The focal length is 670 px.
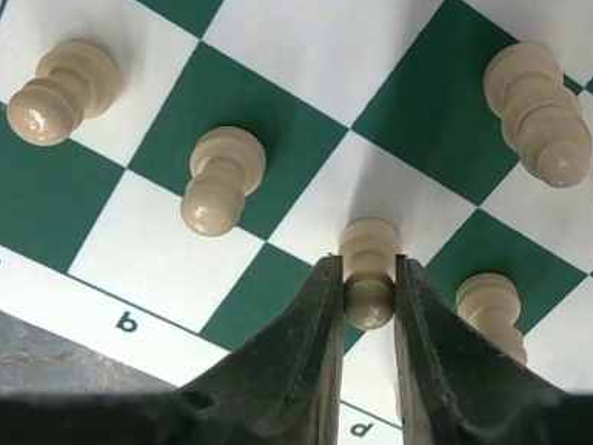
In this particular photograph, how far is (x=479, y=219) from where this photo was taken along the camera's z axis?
0.159m

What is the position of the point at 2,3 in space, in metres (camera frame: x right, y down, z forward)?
(-0.059, -0.045, 0.141)

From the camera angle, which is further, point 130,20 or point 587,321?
point 587,321

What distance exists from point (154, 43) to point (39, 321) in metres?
0.087

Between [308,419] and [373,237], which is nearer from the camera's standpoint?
[308,419]

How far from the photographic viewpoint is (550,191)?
152 millimetres

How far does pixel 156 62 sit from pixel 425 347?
0.087 metres

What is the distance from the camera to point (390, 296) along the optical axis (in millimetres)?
143

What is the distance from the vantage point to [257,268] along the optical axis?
0.172m

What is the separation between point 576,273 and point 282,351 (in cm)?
10.3

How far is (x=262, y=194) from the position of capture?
16.0cm

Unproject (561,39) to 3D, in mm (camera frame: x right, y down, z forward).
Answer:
(56, -39, 132)

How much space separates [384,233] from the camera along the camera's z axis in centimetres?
15.8

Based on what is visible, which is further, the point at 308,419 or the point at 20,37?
the point at 20,37

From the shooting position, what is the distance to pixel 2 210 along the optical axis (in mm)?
169

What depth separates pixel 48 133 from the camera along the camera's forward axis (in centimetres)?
12.6

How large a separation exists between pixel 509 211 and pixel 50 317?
123 millimetres

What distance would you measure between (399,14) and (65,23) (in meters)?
0.069

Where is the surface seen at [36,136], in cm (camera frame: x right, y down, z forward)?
(-4.7, -1.6, 12.6)

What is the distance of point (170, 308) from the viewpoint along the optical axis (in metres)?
0.182

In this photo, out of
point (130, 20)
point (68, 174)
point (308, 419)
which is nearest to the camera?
point (308, 419)

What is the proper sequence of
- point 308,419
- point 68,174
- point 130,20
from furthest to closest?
point 68,174
point 130,20
point 308,419

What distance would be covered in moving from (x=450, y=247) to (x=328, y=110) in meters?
0.047
